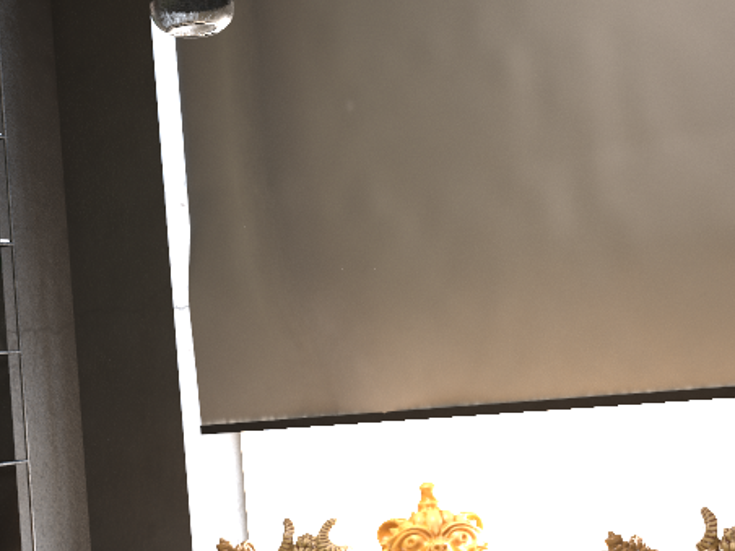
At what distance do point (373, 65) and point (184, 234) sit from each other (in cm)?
91

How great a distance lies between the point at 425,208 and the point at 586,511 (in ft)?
3.19

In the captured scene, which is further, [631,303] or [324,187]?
[324,187]

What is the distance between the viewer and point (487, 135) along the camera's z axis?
3.93 meters

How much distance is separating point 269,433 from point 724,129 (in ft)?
8.46

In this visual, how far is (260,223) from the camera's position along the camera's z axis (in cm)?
438

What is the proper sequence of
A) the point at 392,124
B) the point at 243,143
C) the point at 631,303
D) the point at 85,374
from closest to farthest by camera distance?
the point at 631,303, the point at 392,124, the point at 243,143, the point at 85,374

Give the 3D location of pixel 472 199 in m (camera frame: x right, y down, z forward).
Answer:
(0.29, -0.21, 3.95)

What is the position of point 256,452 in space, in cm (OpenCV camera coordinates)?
(-37, 58, 472)

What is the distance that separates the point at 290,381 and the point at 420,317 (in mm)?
504

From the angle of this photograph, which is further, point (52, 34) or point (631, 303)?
point (52, 34)

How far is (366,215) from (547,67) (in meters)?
0.68

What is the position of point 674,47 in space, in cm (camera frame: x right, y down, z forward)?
(78, -58, 364)

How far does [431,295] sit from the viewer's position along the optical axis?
4.00 metres

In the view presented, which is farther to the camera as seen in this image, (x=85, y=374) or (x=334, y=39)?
(x=85, y=374)

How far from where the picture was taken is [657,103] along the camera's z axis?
366cm

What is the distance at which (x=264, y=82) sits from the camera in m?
4.34

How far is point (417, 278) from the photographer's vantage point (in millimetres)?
4025

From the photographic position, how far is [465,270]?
3950mm

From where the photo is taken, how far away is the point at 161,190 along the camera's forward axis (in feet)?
15.0

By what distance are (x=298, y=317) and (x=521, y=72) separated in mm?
1005

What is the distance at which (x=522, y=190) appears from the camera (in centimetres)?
387

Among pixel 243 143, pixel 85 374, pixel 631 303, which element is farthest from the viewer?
pixel 85 374
